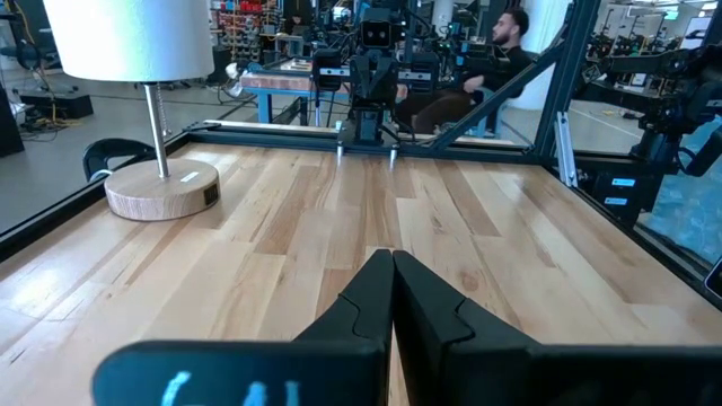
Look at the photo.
The spot at pixel <364, 234> is how far from the camera?
I'd say 18.1 in.
How far from the camera would you say the spot at pixel <395, 135> is?
Roughly 29.7 in.
the spot at pixel <201, 194> further from lens than the spot at pixel <23, 283>
(Y/N)
Y.
